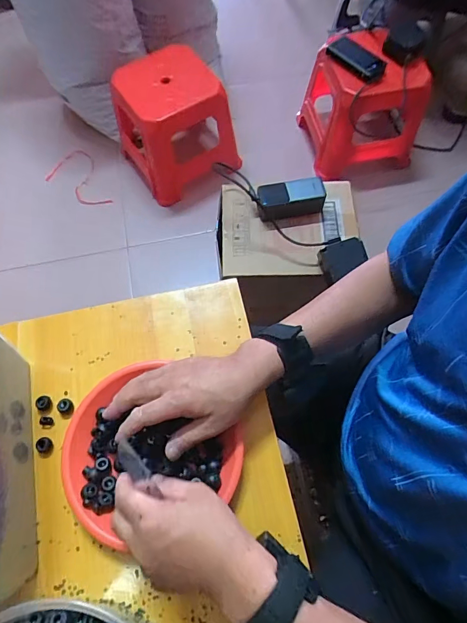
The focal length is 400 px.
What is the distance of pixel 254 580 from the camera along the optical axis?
30.9 centimetres

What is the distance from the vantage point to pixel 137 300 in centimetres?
53.7

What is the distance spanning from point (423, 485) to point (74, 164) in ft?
4.044

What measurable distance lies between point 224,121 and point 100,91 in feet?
1.180

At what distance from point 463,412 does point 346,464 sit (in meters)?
0.216

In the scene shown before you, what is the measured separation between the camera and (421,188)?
1.091 metres

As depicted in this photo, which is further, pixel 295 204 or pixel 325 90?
pixel 325 90

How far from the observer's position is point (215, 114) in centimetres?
102.8

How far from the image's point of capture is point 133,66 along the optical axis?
1.001m

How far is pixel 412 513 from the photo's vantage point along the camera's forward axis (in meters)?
0.351

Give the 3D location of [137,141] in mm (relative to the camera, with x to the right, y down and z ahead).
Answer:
(-283, -503, 1172)

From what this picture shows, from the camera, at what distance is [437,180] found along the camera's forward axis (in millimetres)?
1082

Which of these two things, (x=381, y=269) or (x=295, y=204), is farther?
(x=295, y=204)

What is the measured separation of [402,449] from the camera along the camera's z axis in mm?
367

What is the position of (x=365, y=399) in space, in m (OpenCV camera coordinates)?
(0.155, 0.102, 0.462)

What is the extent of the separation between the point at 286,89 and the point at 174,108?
23.05 inches

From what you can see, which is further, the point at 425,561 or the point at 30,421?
the point at 30,421

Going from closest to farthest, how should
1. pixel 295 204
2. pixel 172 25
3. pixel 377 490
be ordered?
pixel 377 490 < pixel 295 204 < pixel 172 25

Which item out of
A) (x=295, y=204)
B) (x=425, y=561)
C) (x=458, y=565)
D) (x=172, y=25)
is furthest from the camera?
(x=172, y=25)

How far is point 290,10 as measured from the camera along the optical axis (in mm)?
1286

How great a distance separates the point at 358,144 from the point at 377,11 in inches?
13.63

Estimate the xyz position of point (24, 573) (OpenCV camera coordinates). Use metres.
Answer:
(-0.215, 0.270, 0.408)

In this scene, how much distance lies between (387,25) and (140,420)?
3.715 ft
